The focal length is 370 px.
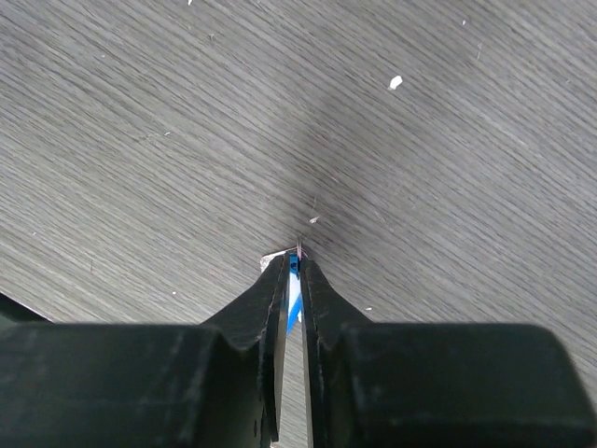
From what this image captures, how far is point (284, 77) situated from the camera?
0.450 feet

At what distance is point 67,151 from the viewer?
15.7 cm

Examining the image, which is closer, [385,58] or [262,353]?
[262,353]

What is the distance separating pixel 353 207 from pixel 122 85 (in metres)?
0.105

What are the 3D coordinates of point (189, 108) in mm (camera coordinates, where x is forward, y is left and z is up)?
(145, 44, 46)

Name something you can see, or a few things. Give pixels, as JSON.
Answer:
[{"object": "blue key", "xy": [293, 304]}]

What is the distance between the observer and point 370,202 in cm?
15.0

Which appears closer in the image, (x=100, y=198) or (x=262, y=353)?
(x=262, y=353)

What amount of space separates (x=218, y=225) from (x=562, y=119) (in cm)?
14.0

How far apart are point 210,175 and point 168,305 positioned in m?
0.071

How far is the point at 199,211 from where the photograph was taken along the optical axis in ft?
0.525

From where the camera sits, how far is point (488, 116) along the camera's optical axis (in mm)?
134

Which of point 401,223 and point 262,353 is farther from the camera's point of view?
point 401,223

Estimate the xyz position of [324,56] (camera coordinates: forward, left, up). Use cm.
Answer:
(13.3, -0.9, 6.1)

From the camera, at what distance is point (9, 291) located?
0.188 metres

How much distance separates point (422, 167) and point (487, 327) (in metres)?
0.117

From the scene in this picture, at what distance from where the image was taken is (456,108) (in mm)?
134

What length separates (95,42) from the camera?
0.140 m
